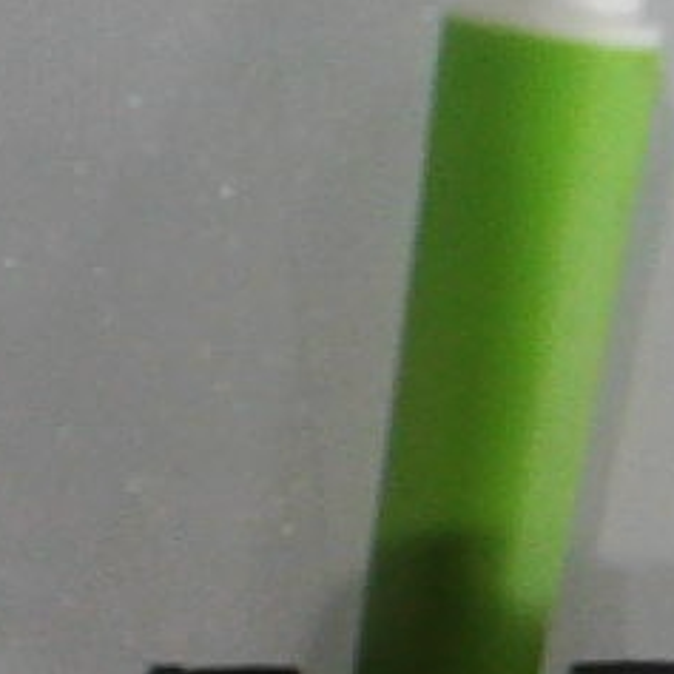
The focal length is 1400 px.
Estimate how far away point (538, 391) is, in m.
0.095
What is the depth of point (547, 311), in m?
0.093
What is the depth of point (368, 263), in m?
0.109
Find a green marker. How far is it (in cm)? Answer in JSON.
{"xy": [550, 58], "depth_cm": 8.7}
